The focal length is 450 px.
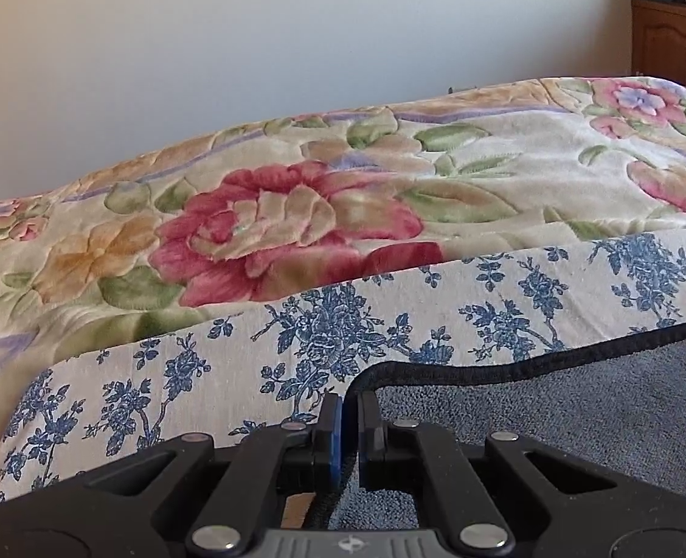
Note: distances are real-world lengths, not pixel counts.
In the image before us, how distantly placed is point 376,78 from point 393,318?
1.253 meters

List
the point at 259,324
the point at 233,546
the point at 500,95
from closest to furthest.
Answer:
the point at 233,546, the point at 259,324, the point at 500,95

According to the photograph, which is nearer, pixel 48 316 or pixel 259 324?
pixel 259 324

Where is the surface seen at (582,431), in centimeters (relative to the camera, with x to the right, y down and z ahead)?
(10.6, 6.7, 17.2)

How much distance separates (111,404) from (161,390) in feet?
0.114

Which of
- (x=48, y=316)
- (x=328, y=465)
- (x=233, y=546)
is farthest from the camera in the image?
(x=48, y=316)

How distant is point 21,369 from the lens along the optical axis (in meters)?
0.291

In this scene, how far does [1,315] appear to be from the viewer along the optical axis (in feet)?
1.214

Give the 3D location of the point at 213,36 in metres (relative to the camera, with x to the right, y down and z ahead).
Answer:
(-0.393, -0.734, 1.189)

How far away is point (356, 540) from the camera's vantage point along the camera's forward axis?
5.9 centimetres

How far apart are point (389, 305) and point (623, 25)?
170.0cm

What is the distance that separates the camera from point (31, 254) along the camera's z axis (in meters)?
0.464

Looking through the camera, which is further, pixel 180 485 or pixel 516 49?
pixel 516 49

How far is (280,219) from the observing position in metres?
0.445

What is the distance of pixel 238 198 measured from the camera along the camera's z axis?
1.625 feet

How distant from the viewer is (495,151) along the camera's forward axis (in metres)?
0.517

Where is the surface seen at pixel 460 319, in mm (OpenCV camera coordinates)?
(69, 23, 261)

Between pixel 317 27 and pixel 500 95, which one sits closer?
pixel 500 95

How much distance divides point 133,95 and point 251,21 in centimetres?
43.4

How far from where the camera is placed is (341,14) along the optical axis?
1207 millimetres

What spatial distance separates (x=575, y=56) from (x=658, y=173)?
1221 mm

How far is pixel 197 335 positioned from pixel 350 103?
1.248m

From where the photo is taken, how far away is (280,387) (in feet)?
0.773
